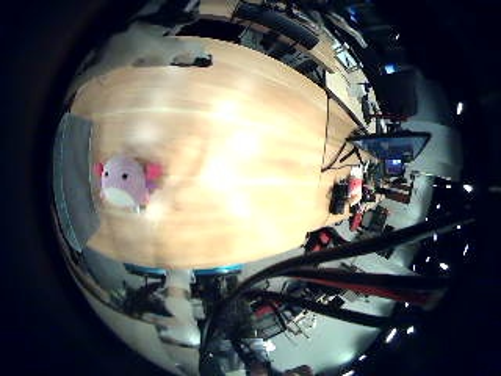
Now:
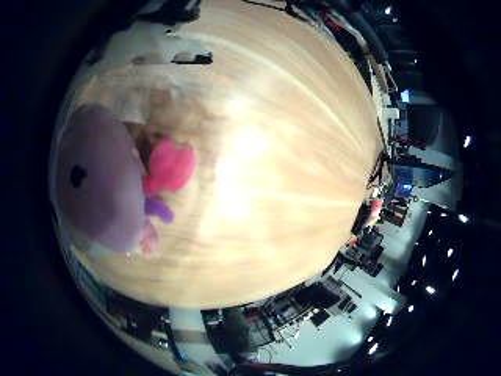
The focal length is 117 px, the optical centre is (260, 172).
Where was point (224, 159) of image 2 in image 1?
[177, 164]
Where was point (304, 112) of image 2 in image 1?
[215, 129]
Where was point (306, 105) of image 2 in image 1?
[216, 125]
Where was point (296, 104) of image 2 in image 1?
[209, 127]
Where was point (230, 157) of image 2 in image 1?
[179, 163]
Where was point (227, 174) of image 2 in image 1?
[179, 170]
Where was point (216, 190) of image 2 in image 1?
[176, 178]
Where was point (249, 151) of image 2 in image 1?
[187, 158]
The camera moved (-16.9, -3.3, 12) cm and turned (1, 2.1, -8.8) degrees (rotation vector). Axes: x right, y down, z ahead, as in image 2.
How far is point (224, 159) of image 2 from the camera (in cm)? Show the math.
Match in image 1: (177, 164)
Lens distortion: too large to triangulate
Depth ≈ 11.9 cm
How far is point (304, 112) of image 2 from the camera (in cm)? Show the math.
Match in image 1: (215, 129)
Lens distortion: too large to triangulate
Depth ≈ 15.1 cm
